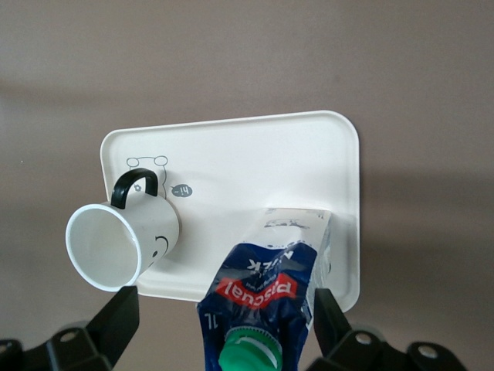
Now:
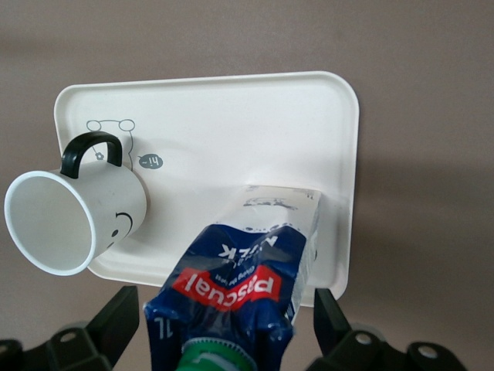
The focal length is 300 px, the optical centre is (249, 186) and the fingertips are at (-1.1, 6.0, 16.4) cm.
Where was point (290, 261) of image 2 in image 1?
[304, 270]
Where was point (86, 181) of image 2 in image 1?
[131, 210]
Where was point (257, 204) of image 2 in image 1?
[275, 225]
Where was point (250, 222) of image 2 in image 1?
[271, 241]
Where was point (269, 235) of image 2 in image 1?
[287, 250]
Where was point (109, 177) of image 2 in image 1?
[148, 206]
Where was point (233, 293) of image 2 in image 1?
[260, 296]
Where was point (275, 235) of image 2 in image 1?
[292, 250]
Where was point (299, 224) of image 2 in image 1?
[311, 241]
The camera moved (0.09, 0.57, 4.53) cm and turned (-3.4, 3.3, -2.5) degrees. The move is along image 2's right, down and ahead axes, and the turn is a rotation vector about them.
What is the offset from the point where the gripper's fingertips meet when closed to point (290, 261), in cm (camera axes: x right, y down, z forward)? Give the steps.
In image 1: (304, 270)
Lens distortion: small
Corrected for the turn = (304, 270) rotated by (3.4, -3.3, 2.5) degrees = (282, 252)
Parallax in y = 252 − 261 = -9 px, too small to triangulate
Depth ≈ 14.9 cm
Right of the camera = (x − centre x) × depth ÷ focal length = (290 − 249) × 14.9 ÷ 300 = 2.0 cm
Down from the camera = (y − centre y) × depth ÷ focal length = (261 − 186) × 14.9 ÷ 300 = 3.7 cm
Offset = (right, down, depth) − fingertips = (2.0, 3.7, 14.9) − (-1.1, 6.0, 16.4) = (3.1, -2.3, -1.5) cm
Between the fingers? no
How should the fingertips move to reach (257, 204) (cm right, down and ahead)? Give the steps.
In image 1: (275, 225)
Lens distortion: small
Corrected for the turn = (275, 225) rotated by (3.4, -3.3, 2.5) degrees = (256, 208)
Parallax in y = 208 − 204 = 4 px, too small to triangulate
Depth ≈ 21.7 cm
Right of the camera = (x − centre x) × depth ÷ focal length = (257 − 249) × 21.7 ÷ 300 = 0.6 cm
Down from the camera = (y − centre y) × depth ÷ focal length = (204 − 186) × 21.7 ÷ 300 = 1.3 cm
Offset = (right, down, depth) − fingertips = (0.6, 1.3, 21.7) − (-1.1, 6.0, 16.4) = (1.7, -4.7, 5.3) cm
Between the fingers? no
